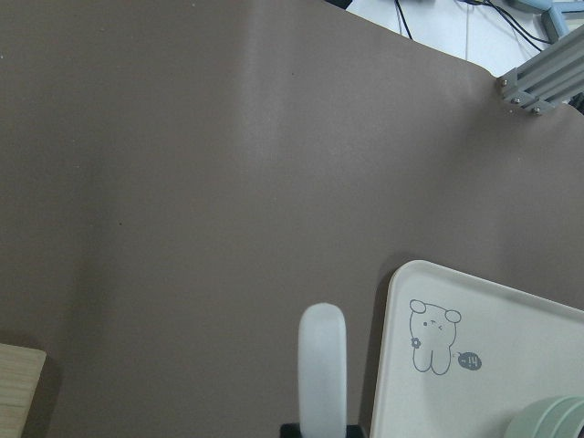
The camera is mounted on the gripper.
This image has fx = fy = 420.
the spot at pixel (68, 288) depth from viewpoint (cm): 30.0
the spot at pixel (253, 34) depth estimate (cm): 40.7
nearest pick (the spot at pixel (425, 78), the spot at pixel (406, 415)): spot at pixel (406, 415)
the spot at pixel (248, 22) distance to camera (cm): 40.8
